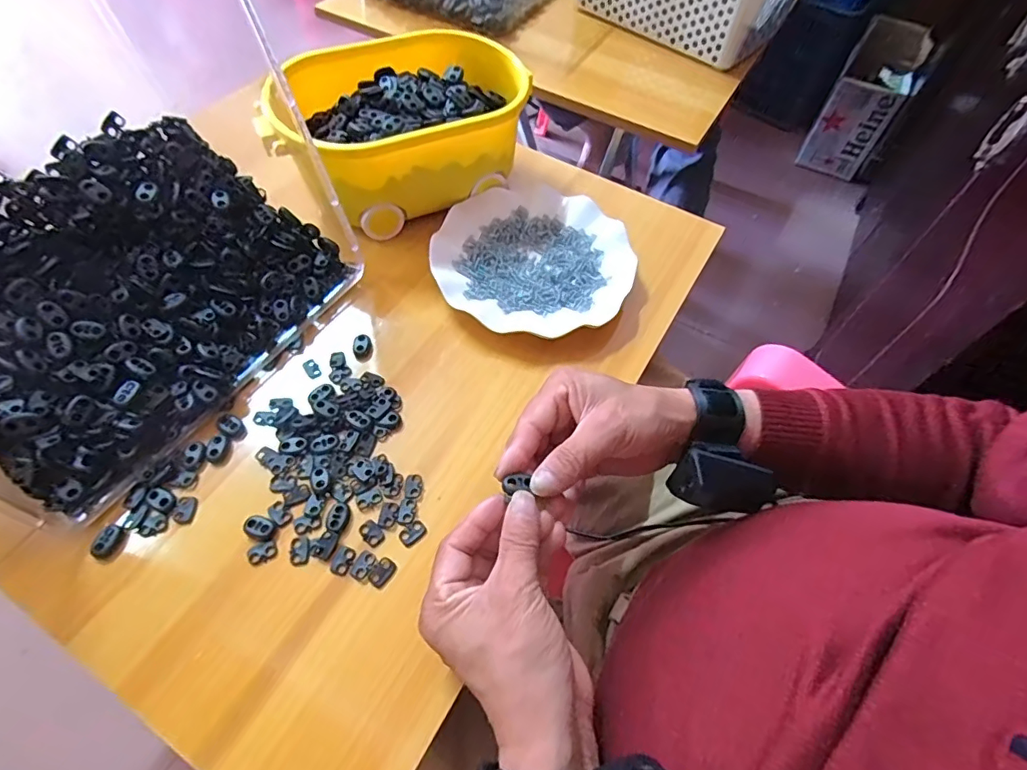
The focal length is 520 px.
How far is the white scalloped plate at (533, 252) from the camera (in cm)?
48.6
